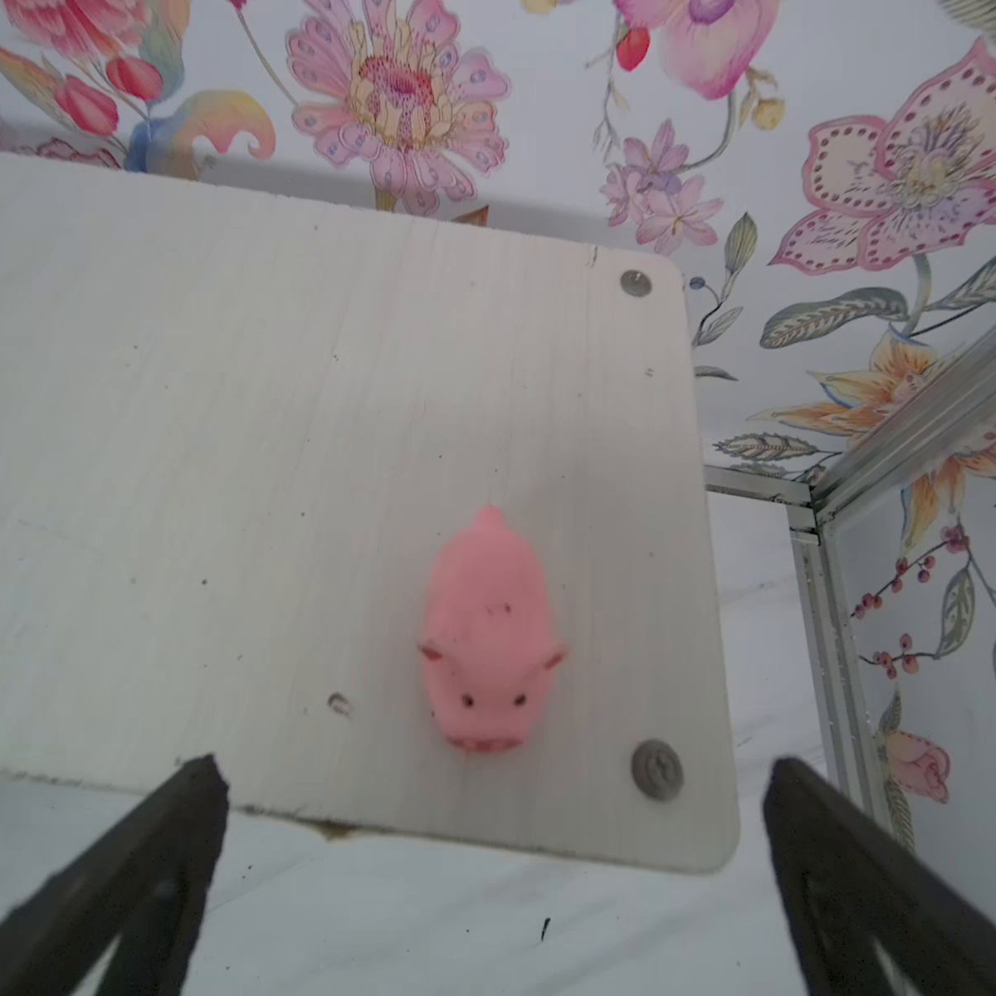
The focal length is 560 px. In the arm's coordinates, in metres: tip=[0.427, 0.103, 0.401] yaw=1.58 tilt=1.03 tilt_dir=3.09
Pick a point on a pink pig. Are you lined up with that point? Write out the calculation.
Pink pig: at (490, 645)
Where the gripper would land if lowered straight down: (467, 802)
Error right in the image ≈ 0.003 m
Error up in the image ≈ 0.026 m
Image right, in the arm's axes = (cos(yaw), sin(yaw)) = (cos(1.58), sin(1.58)) = (-0.009, 1.000)
Image up, in the arm's axes = (-sin(yaw), cos(yaw)) = (-1.000, -0.009)
Move = error right · image right + error up · image up = 0.003 · (-0.009, 1.000) + 0.026 · (-1.000, -0.009) = (-0.026, 0.003) m
Target = tip + move = (0.427, 0.103) + (-0.026, 0.003) = (0.401, 0.106) m
Length of the move = √((-0.026)² + 0.003²) = 0.026 m
Lined up (within 0.02 m)? 0.026 ≥ 0.02, so no
